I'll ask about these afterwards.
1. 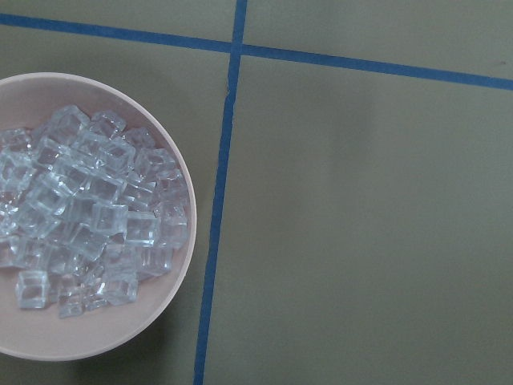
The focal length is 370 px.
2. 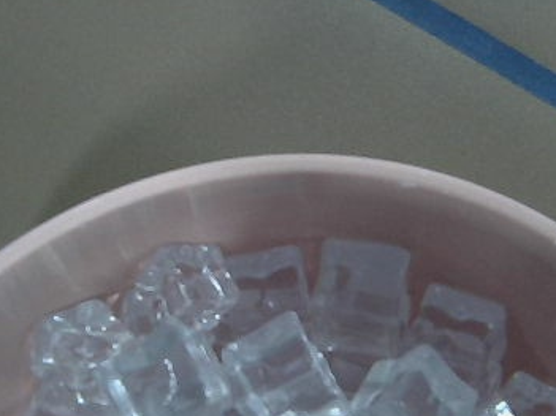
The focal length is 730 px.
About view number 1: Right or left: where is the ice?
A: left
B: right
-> A
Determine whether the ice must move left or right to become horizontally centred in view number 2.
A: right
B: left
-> A
